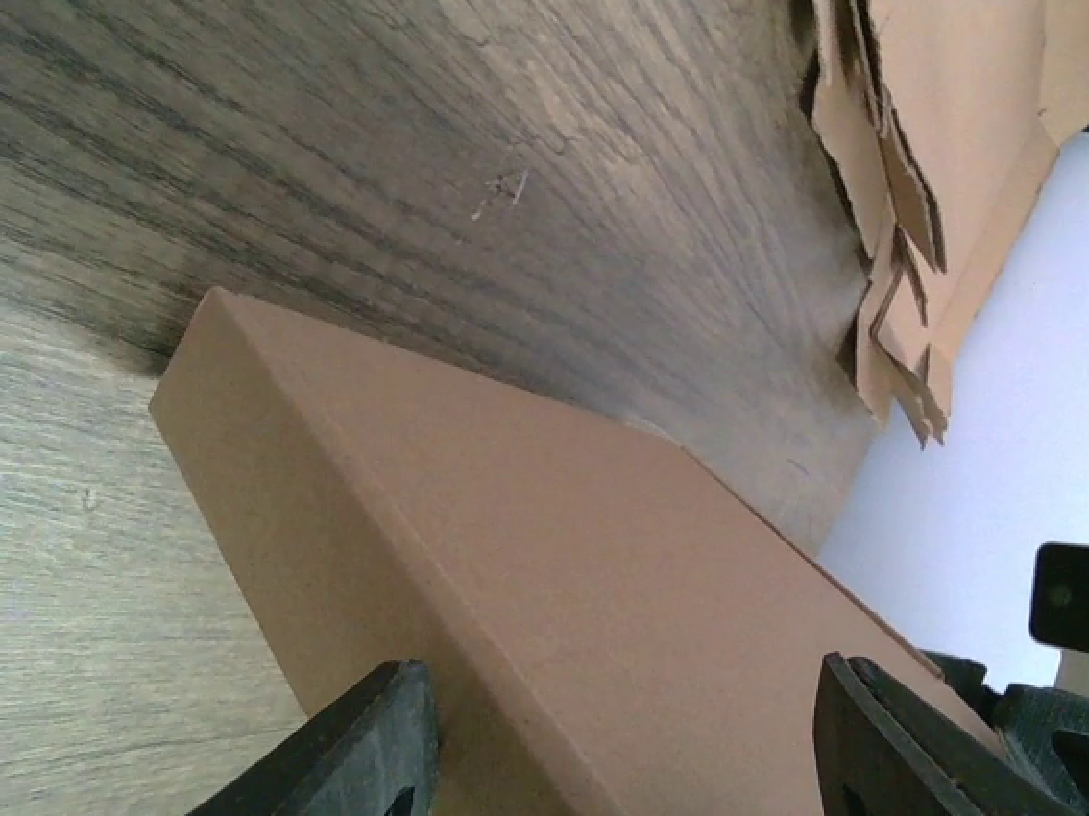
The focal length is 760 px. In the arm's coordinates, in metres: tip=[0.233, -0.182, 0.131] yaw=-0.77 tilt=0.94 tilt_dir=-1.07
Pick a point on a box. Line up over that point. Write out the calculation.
Box: at (621, 632)
Going straight down, the gripper lands at: (479, 601)
Error right in the picture: about 0.019 m
Error up in the picture: about -0.019 m
Picture right, in the arm's axes = (cos(yaw), sin(yaw)) = (cos(-0.77), sin(-0.77)) = (0.718, -0.696)
Picture up, in the arm's axes = (-sin(yaw), cos(yaw)) = (0.696, 0.718)
Move = error right * picture right + error up * picture up = 0.019 * (0.718, -0.696) + (-0.019) * (0.696, 0.718) = (0.000, -0.027) m
Target = tip + move = (0.233, -0.182) + (0.000, -0.027) = (0.233, -0.209) m
Distance to move = sqrt(0.000^2 + (-0.027)^2) = 0.027 m
Lined up before moving (within 0.02 m)? 0.027 >= 0.02, so no
